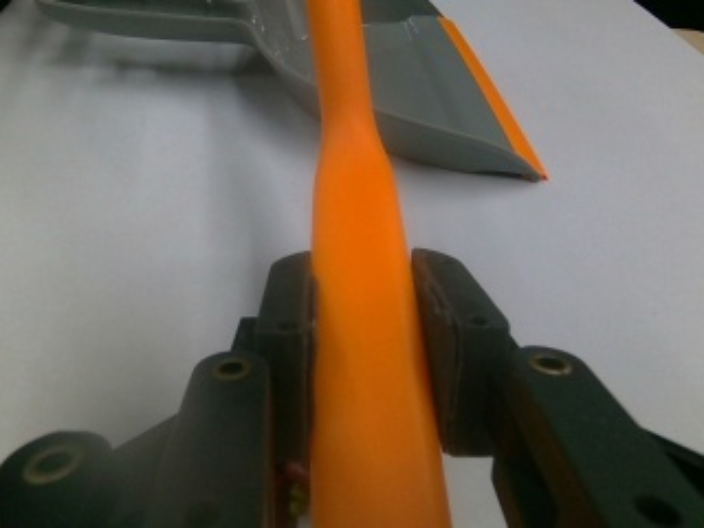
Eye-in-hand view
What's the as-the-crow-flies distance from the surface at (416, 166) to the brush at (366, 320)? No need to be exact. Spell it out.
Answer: Seventeen centimetres.
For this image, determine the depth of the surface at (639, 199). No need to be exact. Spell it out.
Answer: Twenty-five centimetres.
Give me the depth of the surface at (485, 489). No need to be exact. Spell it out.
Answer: Fourteen centimetres.
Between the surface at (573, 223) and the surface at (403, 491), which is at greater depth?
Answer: The surface at (573, 223).
